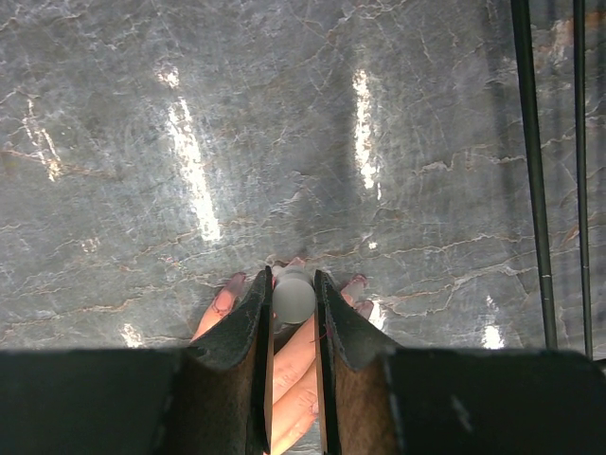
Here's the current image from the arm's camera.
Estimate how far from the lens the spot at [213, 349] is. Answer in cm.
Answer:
7.6 centimeters.
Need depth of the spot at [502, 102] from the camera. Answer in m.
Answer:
0.145 meters.
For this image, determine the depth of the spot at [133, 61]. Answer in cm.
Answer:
14.2 centimeters.
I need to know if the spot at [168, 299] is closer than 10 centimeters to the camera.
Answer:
No.
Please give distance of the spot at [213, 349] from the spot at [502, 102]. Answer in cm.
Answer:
14.1 centimeters.
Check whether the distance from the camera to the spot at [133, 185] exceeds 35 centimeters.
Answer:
No.
